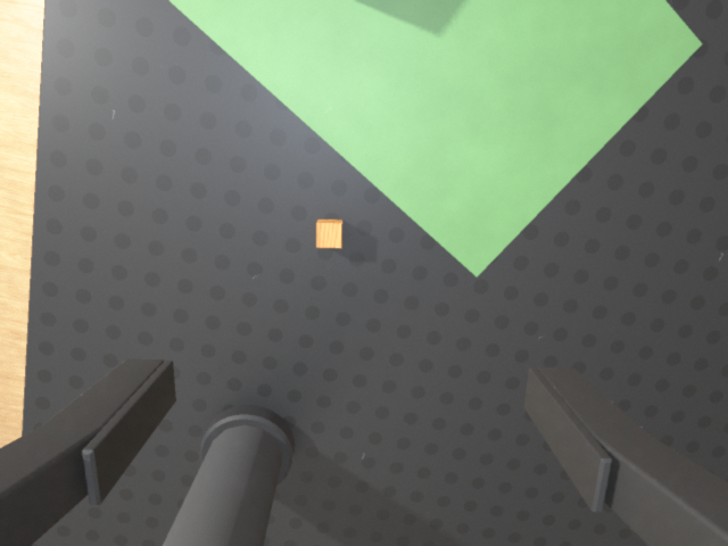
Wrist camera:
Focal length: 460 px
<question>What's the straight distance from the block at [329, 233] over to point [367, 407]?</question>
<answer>Best guess: 7.2 inches.</answer>
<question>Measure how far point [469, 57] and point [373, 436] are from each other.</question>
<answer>I'd say 14.2 inches.</answer>
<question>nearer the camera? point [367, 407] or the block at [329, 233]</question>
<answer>It's the block at [329, 233].</answer>
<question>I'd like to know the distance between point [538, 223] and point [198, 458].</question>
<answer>15.9 inches or so.</answer>
